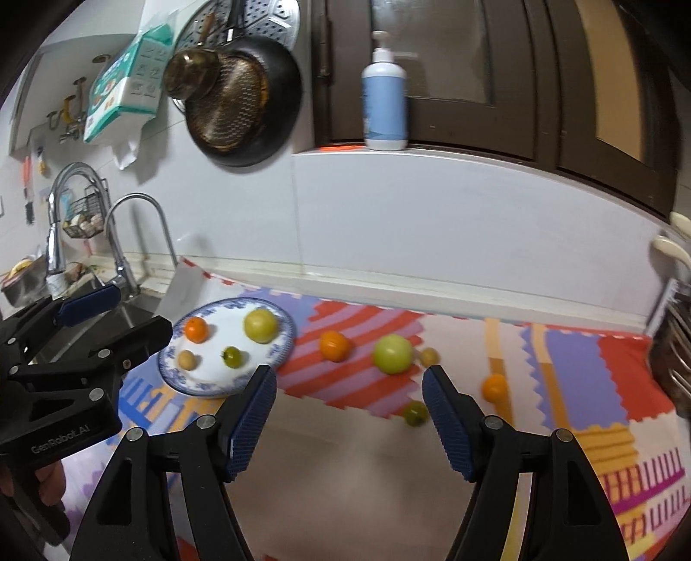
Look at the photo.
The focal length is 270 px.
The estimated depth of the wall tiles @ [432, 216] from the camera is 0.345 m.
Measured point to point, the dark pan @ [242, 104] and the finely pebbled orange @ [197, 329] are 0.337 m apart.
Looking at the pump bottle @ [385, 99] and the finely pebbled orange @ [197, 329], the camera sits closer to the pump bottle.
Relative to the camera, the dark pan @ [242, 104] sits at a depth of 0.276 m.
